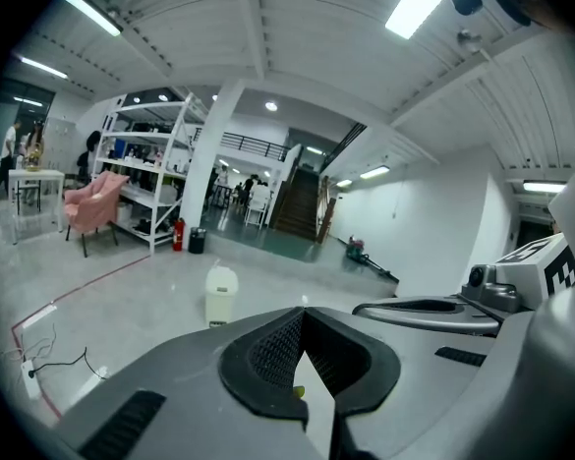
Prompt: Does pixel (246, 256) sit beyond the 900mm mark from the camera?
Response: Yes

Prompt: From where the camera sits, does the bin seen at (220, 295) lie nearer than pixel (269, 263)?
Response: Yes

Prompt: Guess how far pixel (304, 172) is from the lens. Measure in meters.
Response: The z-distance from the camera to pixel (304, 172) is 6.913m.

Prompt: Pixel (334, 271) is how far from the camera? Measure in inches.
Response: Looking through the camera, pixel (334, 271) is about 84.4in away.

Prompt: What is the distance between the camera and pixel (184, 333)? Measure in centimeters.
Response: Looking through the camera, pixel (184, 333) is about 77.6cm away.

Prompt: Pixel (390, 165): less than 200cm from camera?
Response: No

